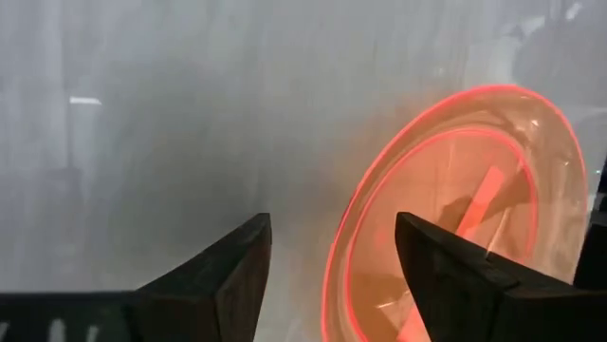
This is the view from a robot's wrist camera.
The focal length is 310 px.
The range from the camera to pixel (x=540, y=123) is 16.3 centimeters.
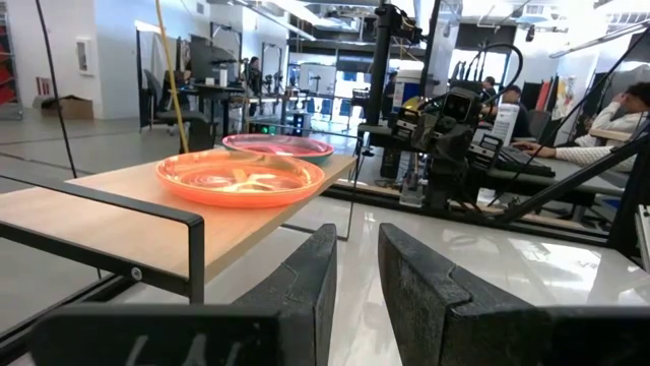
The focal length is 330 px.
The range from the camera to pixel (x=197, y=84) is 359.6 centimeters.
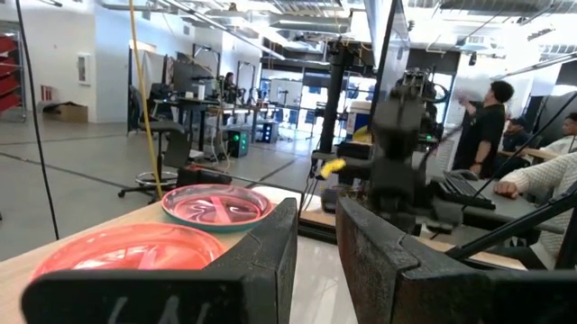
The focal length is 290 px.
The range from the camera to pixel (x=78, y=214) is 230.2 centimeters.
